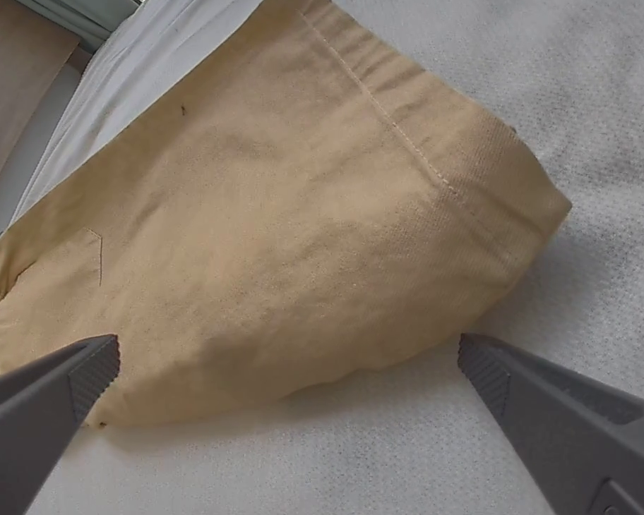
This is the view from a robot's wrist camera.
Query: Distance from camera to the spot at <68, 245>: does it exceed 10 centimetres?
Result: Yes
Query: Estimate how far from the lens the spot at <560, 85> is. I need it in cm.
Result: 10.3 centimetres
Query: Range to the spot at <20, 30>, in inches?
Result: 32.0 inches
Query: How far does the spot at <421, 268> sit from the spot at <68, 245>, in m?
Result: 0.326 metres
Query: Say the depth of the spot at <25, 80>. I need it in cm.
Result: 83.5 centimetres
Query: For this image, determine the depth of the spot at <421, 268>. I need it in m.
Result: 0.091 metres
